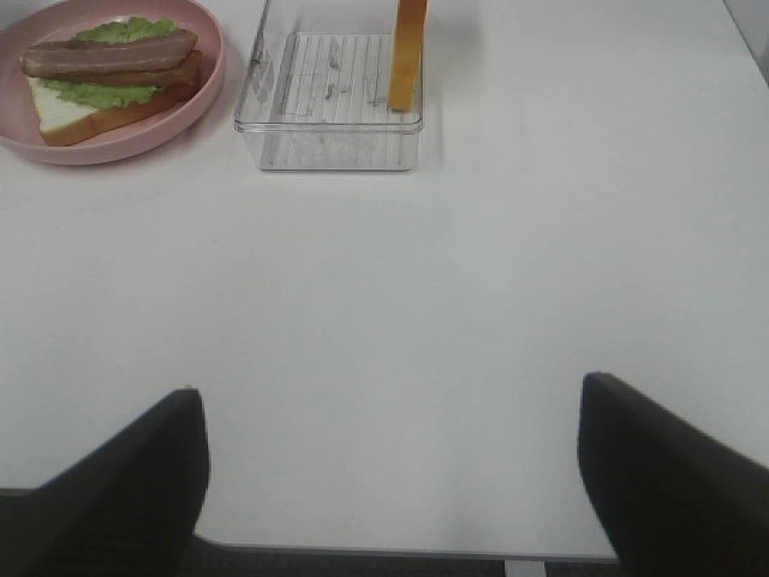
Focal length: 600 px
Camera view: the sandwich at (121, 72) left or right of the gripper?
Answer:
left
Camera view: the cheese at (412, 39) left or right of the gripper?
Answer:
right
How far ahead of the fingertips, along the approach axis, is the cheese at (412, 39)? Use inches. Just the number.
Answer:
14.0
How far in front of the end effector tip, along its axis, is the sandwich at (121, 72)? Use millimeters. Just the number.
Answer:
386
